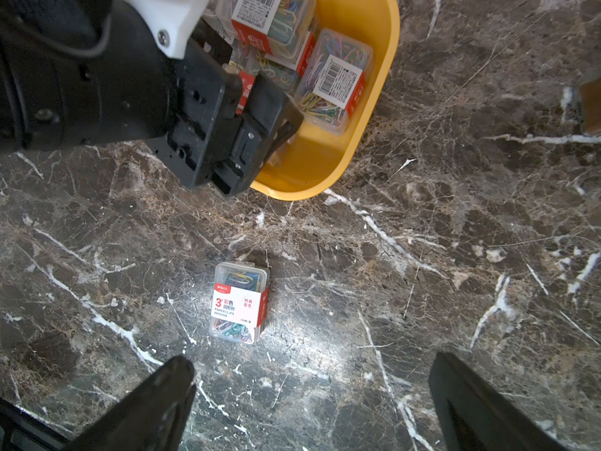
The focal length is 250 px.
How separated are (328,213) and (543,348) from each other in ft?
0.734

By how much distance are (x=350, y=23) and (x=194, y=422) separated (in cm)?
41.5

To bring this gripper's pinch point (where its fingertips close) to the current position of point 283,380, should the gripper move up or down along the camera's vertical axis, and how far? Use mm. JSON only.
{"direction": "down", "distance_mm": 103}

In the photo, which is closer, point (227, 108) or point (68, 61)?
point (68, 61)

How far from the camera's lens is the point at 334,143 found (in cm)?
23.9

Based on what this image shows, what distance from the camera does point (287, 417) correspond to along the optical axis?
0.893 feet

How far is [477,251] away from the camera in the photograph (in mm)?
222

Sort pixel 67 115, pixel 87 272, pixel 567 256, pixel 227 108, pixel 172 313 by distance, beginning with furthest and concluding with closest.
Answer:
pixel 87 272 > pixel 172 313 > pixel 567 256 > pixel 227 108 > pixel 67 115

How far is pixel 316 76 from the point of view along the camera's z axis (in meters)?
0.216

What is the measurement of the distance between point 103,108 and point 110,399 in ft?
1.174

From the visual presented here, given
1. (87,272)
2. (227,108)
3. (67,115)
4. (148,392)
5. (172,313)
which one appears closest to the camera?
(148,392)

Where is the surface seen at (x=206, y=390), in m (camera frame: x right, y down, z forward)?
(-0.105, 0.174, 0.291)

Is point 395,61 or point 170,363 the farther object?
point 395,61

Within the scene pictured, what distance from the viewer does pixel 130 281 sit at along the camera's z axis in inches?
11.92

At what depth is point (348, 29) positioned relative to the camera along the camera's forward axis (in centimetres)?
21.7

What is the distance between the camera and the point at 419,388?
241 mm

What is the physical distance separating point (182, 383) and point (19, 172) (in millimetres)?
399

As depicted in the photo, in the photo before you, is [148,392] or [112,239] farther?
[112,239]

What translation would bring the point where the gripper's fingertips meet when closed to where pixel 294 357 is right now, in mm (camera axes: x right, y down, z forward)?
(-11, 79, 171)

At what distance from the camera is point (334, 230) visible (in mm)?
249

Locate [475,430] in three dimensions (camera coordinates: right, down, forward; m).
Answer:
(0.050, 0.055, 0.070)

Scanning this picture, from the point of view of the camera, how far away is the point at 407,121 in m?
0.228

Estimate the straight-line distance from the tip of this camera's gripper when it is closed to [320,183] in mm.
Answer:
118

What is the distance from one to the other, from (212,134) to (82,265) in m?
0.300

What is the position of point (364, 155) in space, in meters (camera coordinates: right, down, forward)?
(0.062, -0.062, 0.238)

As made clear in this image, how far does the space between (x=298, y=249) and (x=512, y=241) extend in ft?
0.641

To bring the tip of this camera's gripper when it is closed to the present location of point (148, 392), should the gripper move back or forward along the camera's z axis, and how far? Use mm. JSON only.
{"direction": "back", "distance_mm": 19}
